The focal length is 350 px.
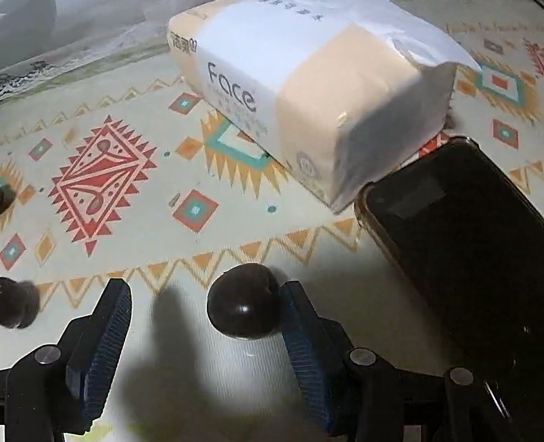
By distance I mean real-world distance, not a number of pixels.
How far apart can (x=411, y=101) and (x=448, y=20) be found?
0.690 ft

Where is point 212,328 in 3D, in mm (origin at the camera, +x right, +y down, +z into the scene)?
(-22, 43, 134)

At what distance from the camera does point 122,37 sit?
243 millimetres

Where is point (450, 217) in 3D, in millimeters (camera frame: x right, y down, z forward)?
(77, 0, 136)

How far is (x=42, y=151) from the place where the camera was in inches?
8.31

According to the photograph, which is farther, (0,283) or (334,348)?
(0,283)

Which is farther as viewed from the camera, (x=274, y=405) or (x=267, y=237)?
(x=267, y=237)

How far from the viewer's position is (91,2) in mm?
230

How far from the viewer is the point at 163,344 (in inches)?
5.18

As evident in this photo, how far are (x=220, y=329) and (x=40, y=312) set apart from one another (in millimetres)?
97

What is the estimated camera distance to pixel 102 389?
7.4 cm

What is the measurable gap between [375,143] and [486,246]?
0.210ft

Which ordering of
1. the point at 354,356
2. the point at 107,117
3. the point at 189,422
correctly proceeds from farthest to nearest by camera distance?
1. the point at 107,117
2. the point at 189,422
3. the point at 354,356

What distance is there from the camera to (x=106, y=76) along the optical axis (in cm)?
25.8

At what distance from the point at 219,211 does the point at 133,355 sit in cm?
7.8

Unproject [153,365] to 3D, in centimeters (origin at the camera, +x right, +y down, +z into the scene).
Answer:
(-4.5, 5.9, 12.6)

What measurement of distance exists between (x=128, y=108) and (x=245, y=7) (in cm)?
11.7

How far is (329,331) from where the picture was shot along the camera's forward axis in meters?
0.095

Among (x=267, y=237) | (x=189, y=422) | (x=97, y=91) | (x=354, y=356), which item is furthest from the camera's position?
(x=97, y=91)

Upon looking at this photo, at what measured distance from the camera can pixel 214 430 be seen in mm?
111

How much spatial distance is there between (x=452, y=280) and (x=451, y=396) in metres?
0.062

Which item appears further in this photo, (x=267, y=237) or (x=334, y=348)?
(x=267, y=237)

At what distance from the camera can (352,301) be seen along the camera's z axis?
0.135 m
